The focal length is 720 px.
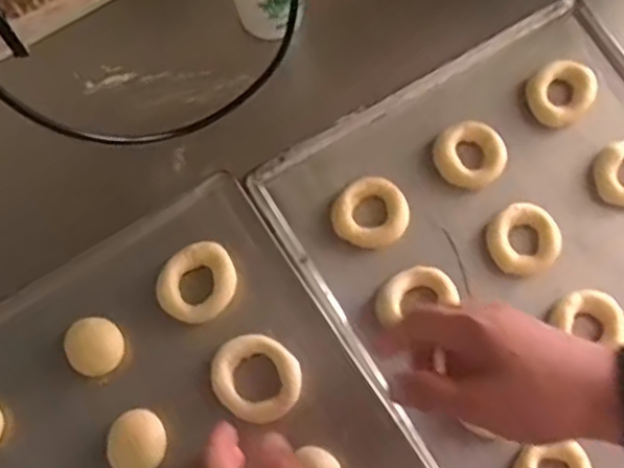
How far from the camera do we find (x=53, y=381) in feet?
1.764

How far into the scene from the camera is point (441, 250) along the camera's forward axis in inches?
22.20

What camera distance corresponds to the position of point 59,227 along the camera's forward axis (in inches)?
23.71

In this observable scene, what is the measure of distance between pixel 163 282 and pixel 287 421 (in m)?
0.137

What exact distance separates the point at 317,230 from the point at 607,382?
0.849 ft

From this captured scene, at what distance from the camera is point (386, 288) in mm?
558

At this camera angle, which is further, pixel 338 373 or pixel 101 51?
pixel 101 51

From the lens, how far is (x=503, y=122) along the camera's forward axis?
58.8cm

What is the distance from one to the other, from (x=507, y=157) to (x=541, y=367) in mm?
218

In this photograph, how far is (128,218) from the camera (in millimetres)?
597

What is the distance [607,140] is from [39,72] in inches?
18.58

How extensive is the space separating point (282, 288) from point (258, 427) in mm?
105

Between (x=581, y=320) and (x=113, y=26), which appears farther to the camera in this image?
(x=113, y=26)

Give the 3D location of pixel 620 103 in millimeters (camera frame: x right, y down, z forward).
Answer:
(257, -108, 598)

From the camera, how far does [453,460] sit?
522 millimetres

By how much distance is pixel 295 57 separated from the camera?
2.214 feet

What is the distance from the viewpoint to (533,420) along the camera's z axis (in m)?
0.395

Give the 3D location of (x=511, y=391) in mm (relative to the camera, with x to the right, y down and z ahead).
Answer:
(112, 88, 401)

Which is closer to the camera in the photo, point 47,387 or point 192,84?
point 47,387

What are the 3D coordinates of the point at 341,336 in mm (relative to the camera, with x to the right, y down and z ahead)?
(22, 77, 540)

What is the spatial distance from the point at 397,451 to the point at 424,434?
2.7cm
